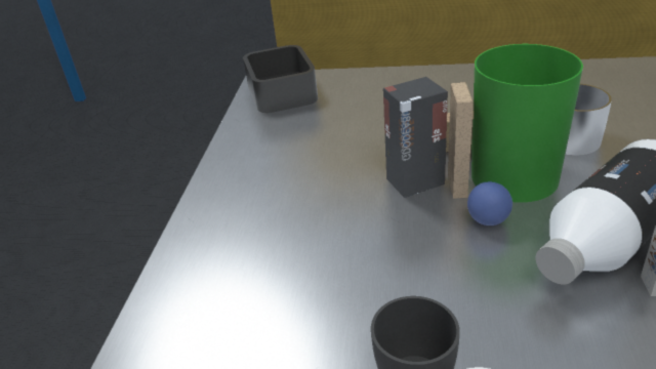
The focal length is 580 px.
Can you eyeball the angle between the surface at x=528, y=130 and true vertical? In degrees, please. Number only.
2
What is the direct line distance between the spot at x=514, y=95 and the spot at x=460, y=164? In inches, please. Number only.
3.1
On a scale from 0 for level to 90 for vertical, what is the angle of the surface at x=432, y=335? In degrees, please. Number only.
80
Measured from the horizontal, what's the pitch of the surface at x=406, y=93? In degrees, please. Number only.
0
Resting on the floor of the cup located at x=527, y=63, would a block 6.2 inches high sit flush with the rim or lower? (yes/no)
No
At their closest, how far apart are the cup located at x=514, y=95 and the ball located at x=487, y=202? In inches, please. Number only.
0.6
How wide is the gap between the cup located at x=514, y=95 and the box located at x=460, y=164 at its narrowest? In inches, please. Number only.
0.2
